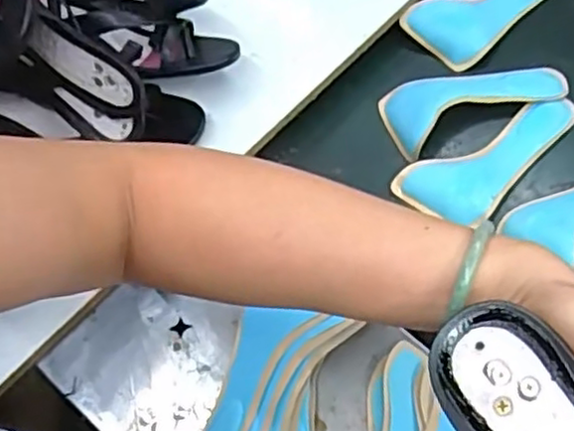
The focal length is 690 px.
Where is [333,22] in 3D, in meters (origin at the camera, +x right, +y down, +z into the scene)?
(0.051, -0.207, 0.754)

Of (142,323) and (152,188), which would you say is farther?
(142,323)

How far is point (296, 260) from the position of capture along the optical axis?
326 mm

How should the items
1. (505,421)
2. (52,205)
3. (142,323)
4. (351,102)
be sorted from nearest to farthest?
(505,421), (52,205), (142,323), (351,102)

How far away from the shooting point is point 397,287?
1.037 feet

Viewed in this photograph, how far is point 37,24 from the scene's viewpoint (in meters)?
0.58

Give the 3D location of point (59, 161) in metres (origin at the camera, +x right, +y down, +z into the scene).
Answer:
(-0.099, -0.023, 0.316)

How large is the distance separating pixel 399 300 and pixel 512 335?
56mm

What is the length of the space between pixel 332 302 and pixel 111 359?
0.32m

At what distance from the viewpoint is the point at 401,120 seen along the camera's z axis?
674 mm

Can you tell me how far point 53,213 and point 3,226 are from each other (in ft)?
0.07

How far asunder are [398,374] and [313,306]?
226mm

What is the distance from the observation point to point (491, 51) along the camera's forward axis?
2.339 feet

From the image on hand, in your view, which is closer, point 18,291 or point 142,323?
point 18,291

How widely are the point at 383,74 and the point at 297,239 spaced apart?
43.8cm

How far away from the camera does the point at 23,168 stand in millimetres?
304

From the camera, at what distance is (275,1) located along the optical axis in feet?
2.54

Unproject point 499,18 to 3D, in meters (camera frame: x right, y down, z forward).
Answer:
(0.228, -0.212, 0.731)

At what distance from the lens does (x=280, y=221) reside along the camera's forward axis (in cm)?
32.6

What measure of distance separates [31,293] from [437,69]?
0.51 metres

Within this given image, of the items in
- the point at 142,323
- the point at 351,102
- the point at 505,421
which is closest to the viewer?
the point at 505,421

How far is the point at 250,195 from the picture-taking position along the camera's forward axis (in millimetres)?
330

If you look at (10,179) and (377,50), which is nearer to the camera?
(10,179)
